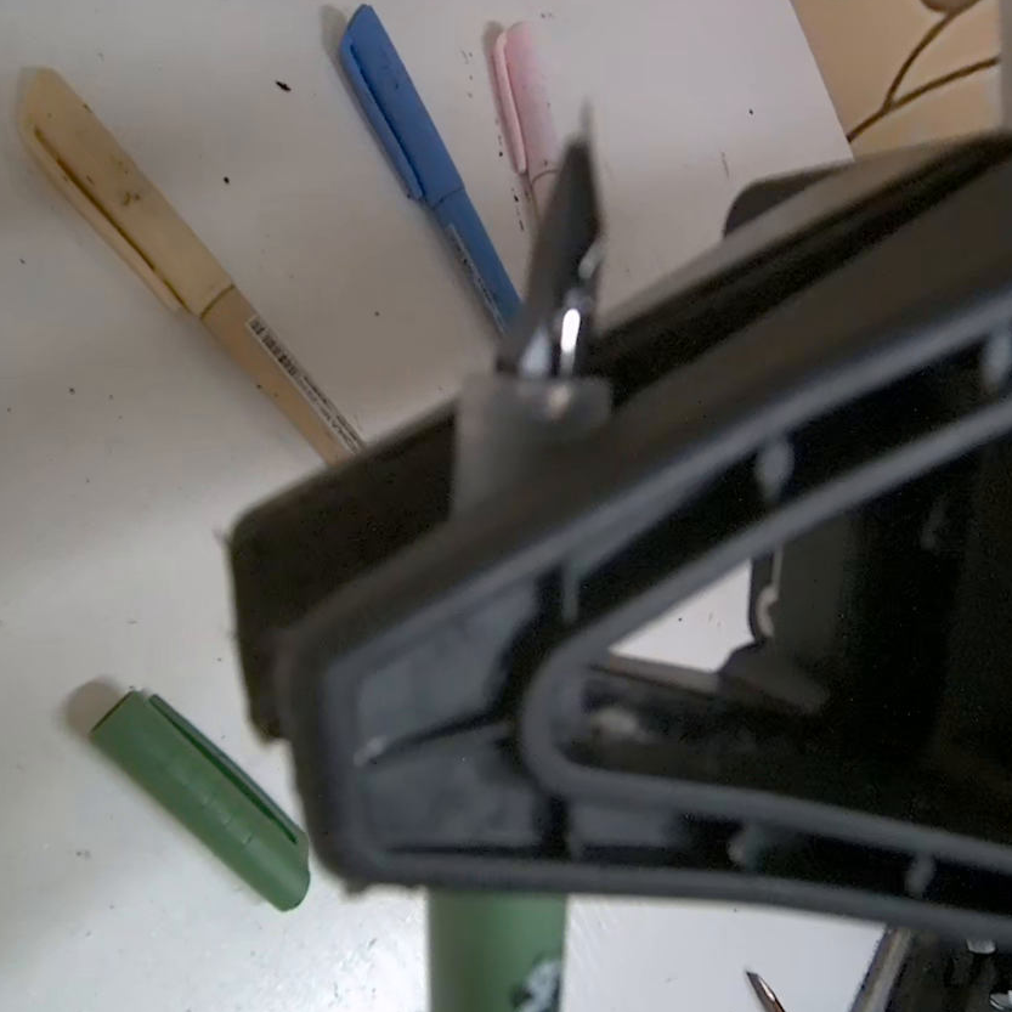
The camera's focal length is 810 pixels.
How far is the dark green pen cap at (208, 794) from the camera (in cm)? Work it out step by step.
Physical size ≈ 5.7 cm
Edges: (114, 707), (308, 885)
Apparent size = sqrt((308 - 114)^2 + (885 - 707)^2) = 263 px
Distance = focal length * physical size / apparent size = 810 * 5.7 / 263 = 17.6 cm
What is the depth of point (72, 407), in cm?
18.6
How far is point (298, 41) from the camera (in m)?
0.25
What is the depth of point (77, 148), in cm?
19.0
